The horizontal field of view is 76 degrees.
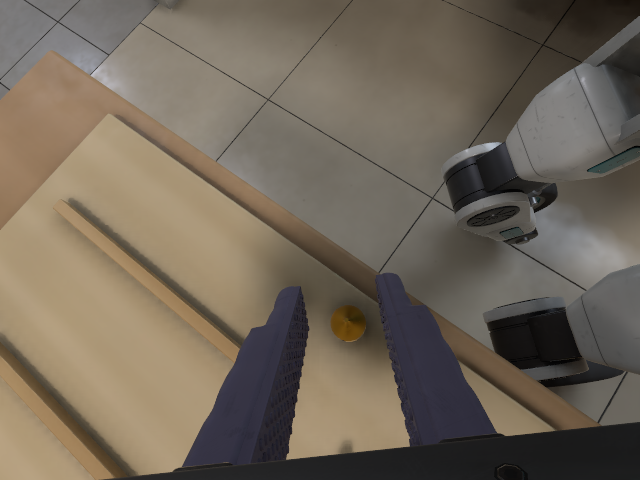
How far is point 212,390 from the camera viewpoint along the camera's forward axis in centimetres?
23.1

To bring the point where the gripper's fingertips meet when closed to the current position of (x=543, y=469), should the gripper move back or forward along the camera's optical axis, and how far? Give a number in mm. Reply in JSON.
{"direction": "back", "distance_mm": 143}

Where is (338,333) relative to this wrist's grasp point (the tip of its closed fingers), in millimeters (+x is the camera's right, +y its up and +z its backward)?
(-1, -18, -10)

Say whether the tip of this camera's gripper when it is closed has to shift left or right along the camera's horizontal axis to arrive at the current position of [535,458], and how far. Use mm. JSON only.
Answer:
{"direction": "right", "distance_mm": 23}

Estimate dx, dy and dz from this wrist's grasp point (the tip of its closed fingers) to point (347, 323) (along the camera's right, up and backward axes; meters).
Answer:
(0.003, -0.011, -0.003)

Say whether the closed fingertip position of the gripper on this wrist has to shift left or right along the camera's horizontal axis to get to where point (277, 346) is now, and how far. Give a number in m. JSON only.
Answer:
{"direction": "left", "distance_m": 0.026}

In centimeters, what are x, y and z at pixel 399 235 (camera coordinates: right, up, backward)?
(21.6, 1.2, -111.9)

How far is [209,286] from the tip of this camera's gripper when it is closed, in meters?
0.089

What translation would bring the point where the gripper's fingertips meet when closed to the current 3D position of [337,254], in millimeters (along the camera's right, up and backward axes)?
(0, 22, -50)

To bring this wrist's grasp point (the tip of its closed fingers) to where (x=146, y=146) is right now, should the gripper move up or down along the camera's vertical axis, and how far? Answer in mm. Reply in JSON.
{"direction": "up", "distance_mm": 96}

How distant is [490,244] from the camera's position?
1082 mm

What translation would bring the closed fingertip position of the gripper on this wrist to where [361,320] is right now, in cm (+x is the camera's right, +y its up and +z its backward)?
(1.1, -1.1, -0.9)

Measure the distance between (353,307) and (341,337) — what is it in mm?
17

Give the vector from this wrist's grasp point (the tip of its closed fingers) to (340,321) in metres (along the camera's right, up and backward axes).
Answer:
(0.000, -0.011, -0.007)

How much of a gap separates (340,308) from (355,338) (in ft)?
0.057

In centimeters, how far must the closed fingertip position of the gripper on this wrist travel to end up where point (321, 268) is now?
4.2

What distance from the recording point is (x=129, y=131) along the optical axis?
0.289 meters

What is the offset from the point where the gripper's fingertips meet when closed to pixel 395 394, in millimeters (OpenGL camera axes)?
(29, -51, -13)

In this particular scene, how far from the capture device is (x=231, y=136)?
1.276 metres

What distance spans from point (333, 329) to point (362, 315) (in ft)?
0.056
